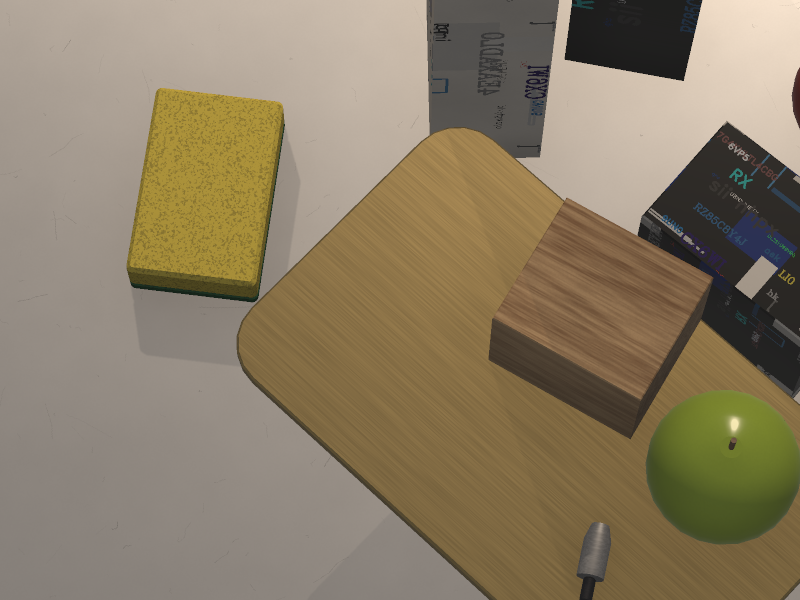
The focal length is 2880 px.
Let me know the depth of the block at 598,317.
1.22 meters
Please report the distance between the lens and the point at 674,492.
1.20 meters
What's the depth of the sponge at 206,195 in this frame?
1.36 meters
